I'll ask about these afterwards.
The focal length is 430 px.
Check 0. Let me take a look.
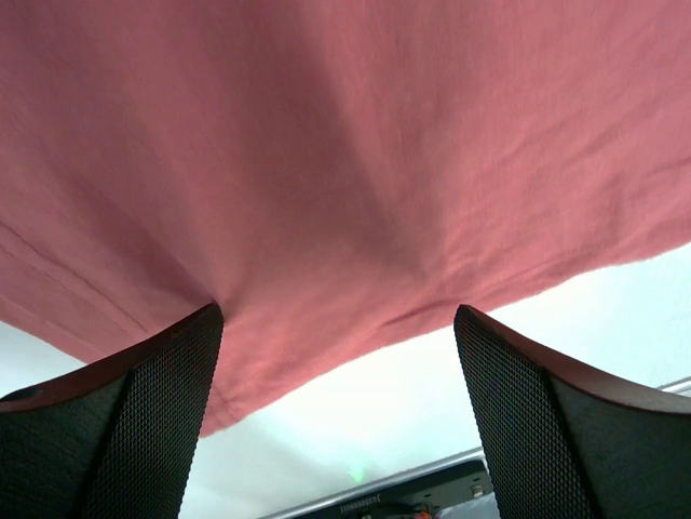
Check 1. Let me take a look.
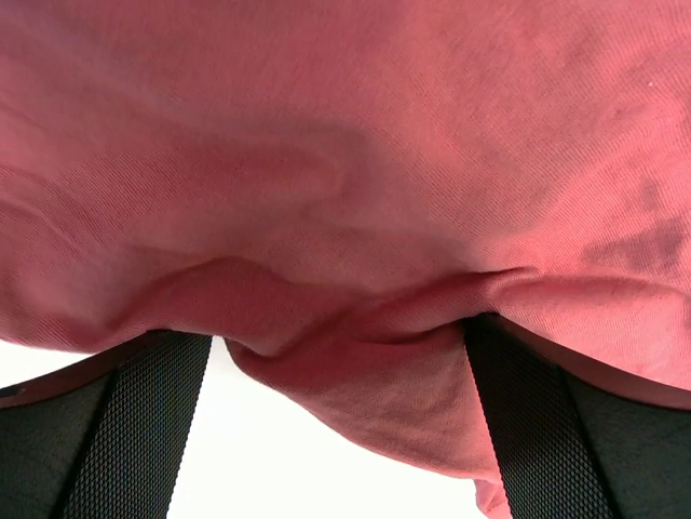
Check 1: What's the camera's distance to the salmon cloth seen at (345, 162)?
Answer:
Roughly 10.1 centimetres
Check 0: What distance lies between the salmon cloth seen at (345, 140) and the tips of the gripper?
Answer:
Roughly 6.1 centimetres
